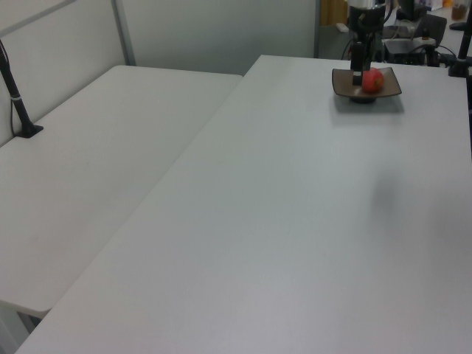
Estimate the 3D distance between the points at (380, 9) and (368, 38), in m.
0.065
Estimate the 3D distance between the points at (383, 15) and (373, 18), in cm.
2.8
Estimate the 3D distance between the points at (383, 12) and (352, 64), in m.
0.123
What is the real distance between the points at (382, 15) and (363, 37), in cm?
5.7
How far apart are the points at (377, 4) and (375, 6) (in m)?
0.016
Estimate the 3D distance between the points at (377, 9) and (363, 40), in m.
0.066
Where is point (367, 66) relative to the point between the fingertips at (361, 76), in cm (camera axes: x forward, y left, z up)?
2.5, -2.3, 2.9
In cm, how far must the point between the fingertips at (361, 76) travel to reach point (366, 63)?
4.6
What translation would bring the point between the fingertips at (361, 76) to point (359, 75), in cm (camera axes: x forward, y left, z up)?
-5.8, 1.9, -1.1
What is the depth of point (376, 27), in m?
0.968
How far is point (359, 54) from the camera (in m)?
0.970
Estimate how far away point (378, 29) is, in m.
0.973
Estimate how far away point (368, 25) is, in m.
0.963
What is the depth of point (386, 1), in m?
0.939
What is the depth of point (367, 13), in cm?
95.0
